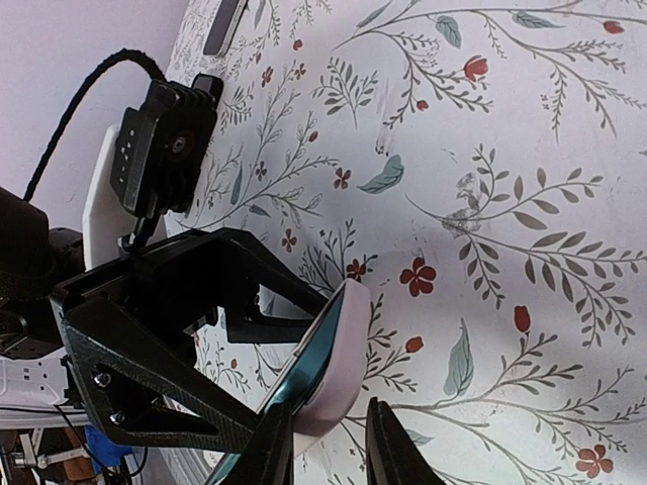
Query: How far does the arm still need to advance before the fingertips are even with the phone at pixel (x=223, y=32)? Report lengths in mm. Answer in JSON.
Result: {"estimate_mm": 310}
Query: left or right to line up w/ the phone at pixel (x=223, y=32)? Answer in JSON.
Result: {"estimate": "left"}
Query: Vertical offset of the phone at pixel (x=223, y=32) w.r.t. gripper axis, end-effector frame. Report lengths in mm. Answer in JSON. Count up as positive.
Result: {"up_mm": 155}
